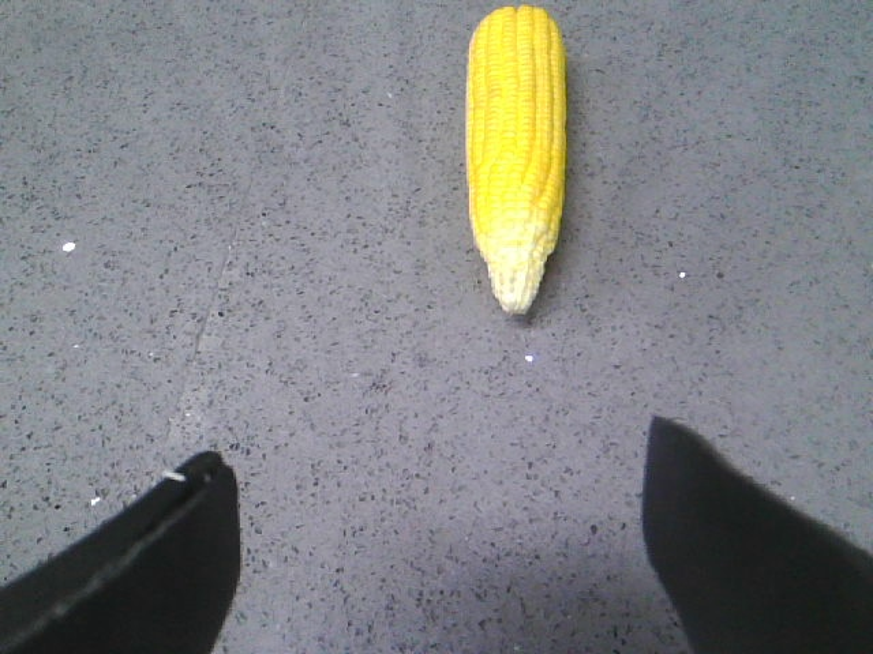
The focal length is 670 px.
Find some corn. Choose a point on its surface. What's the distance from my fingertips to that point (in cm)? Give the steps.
Where the fingertips would meet: at (449, 495), depth: about 11.7 cm
Corn: at (516, 91), depth: about 32.2 cm
Forward = object depth - fingertip depth = 32.2 - 11.7 = 20.5 cm
Right of the fingertips: about 3.7 cm
Down from the fingertips: about -13.7 cm
Straight-line distance = sqrt(forward^2 + right^2 + down^2) = sqrt(20.5^2 + 3.7^2 + (-13.7)^2) = 24.9 cm
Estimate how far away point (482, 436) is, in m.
0.279
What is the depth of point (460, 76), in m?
0.398
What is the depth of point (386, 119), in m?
0.380
